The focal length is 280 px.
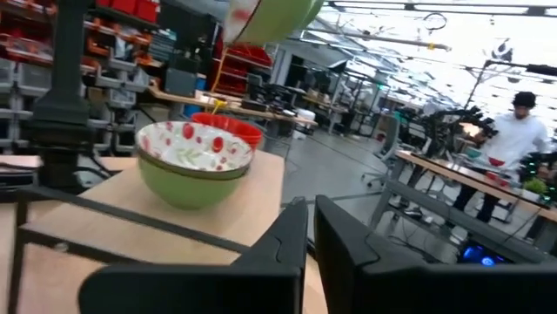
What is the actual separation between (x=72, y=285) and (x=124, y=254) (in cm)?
20.2

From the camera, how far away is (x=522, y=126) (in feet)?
8.84

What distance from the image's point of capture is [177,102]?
218.4 cm

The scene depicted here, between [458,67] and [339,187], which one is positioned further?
[458,67]

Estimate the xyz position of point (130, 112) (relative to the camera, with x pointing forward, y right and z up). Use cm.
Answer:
(193.1, -103.3, 31.3)

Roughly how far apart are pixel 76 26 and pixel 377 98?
5324 mm

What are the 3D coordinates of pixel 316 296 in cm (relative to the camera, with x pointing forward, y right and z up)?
(45.0, 5.9, -22.1)

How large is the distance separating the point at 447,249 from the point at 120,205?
2.97 meters

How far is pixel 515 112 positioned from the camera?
109.01 inches

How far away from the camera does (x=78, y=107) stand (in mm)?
460

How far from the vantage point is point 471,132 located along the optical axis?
2813 millimetres

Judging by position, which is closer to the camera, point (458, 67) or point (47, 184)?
point (47, 184)

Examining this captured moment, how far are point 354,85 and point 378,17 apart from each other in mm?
1207

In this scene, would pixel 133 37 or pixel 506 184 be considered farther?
pixel 506 184

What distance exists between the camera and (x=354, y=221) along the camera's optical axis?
8.2 cm

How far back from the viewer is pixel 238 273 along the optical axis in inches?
1.37

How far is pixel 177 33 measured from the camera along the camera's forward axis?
425.0 cm
